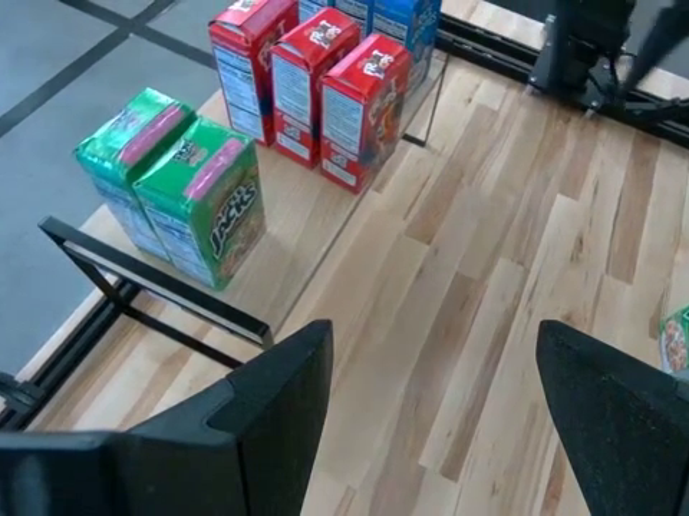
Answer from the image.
- Is the red box seen at 320,40 less than 160 mm away from the gripper tips or not? Yes or no?
= No
